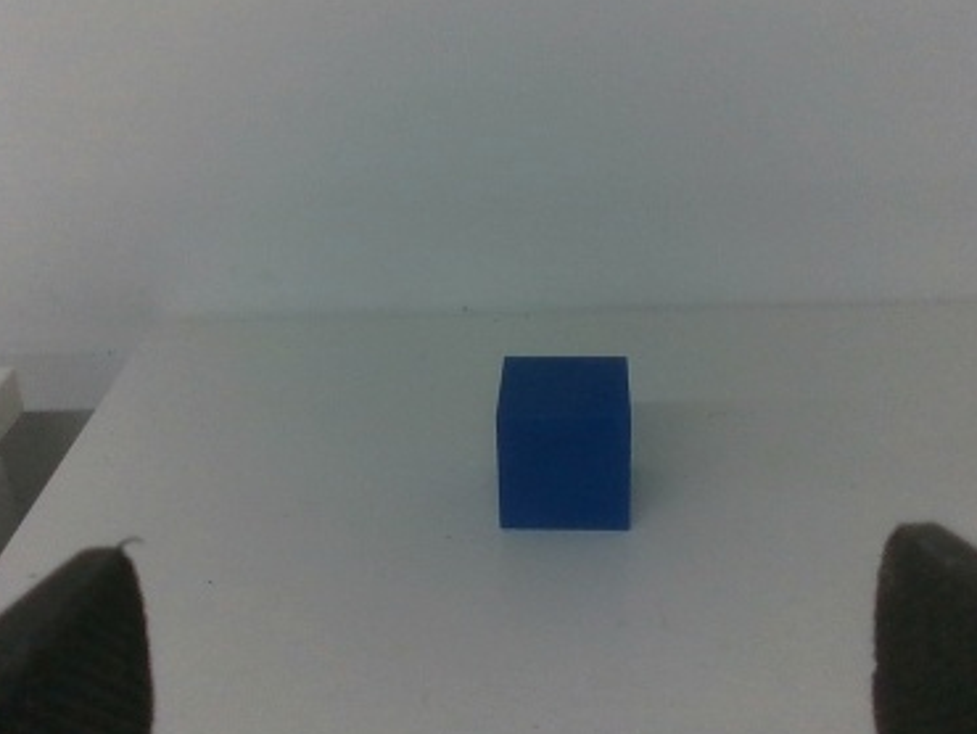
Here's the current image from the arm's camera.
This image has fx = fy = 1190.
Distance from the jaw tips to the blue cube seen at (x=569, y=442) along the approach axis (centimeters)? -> 29 cm
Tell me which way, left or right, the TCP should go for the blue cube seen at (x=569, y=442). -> Right
